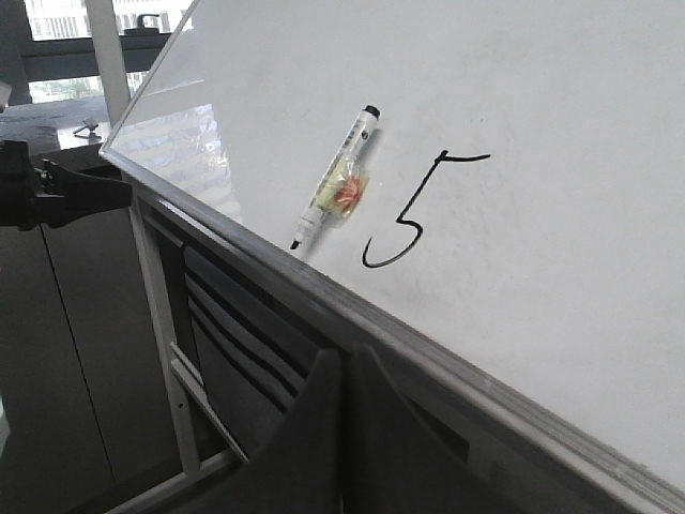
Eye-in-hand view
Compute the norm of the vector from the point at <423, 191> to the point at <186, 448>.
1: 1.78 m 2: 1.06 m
2
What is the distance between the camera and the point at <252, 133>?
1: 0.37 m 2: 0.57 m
2
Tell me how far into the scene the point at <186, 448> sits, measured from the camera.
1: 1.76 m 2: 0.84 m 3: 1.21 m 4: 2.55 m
3
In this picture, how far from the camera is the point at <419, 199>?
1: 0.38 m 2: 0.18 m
1
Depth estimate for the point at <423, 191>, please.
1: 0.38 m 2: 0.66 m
1
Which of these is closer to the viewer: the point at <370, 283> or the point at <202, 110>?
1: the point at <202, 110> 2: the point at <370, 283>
2
